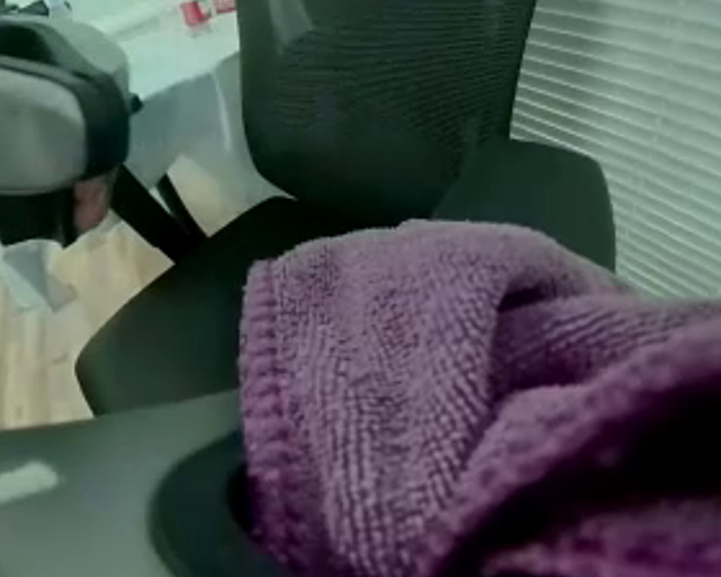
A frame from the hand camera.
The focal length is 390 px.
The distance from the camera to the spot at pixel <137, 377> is 0.513 m.
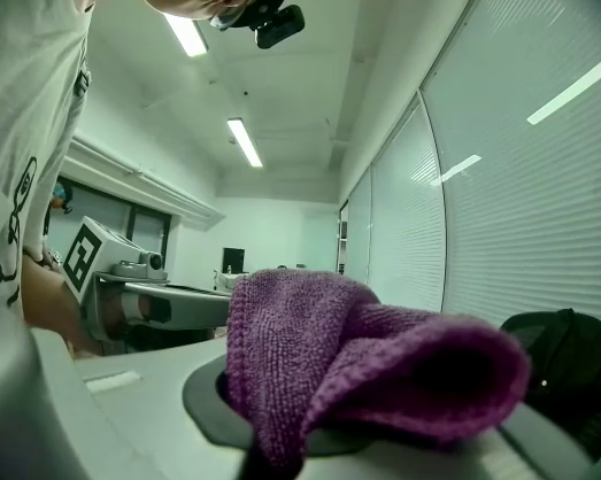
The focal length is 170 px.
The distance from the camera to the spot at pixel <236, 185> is 4.196 m.
